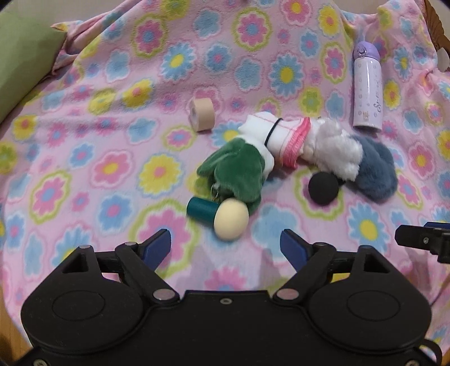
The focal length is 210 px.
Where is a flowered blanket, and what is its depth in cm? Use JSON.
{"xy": [102, 153], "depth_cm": 25.9}
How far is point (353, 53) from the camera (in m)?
0.312
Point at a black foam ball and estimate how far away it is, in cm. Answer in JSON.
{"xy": [324, 184], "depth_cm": 22.2}
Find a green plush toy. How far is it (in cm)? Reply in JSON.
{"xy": [236, 171], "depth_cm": 19.0}
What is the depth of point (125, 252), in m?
0.086
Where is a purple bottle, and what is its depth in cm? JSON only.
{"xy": [368, 115], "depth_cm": 30.9}
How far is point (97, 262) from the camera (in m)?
0.074
